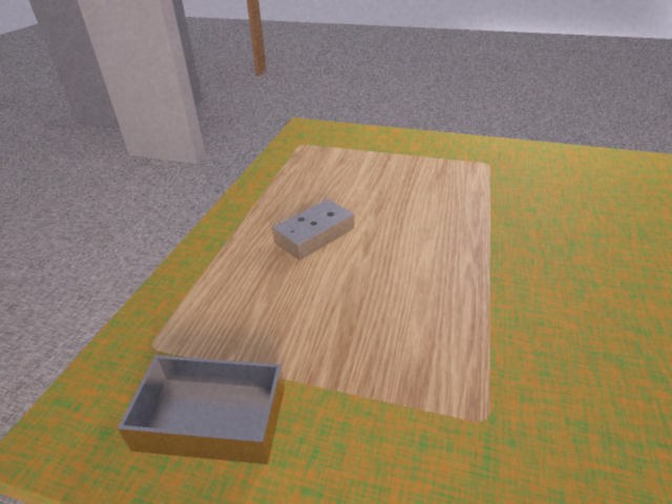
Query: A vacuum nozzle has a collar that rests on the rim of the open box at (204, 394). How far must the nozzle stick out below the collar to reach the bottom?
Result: ~33 millimetres
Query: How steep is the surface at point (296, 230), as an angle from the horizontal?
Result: ~1°
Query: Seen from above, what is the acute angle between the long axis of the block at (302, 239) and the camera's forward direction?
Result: ~47°
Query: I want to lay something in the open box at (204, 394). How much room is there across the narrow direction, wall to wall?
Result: ~67 millimetres
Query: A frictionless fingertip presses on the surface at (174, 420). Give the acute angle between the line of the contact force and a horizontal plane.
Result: ~90°
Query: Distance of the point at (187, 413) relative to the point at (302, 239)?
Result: ~246 millimetres
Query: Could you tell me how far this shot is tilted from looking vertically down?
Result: ~51°
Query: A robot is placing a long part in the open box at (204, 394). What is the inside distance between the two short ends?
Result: ~112 millimetres
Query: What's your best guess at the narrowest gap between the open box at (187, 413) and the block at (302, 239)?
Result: ~188 millimetres
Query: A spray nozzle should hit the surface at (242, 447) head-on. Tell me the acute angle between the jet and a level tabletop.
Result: ~0°
